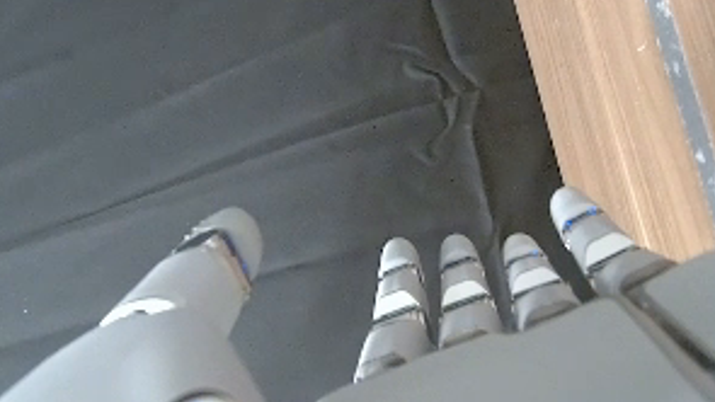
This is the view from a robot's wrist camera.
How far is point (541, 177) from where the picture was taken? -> About 49cm from the camera.
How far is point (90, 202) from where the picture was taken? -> About 55cm from the camera.
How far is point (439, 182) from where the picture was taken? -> About 49cm from the camera.
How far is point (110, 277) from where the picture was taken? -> About 53cm from the camera.
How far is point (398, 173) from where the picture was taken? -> About 50cm from the camera.
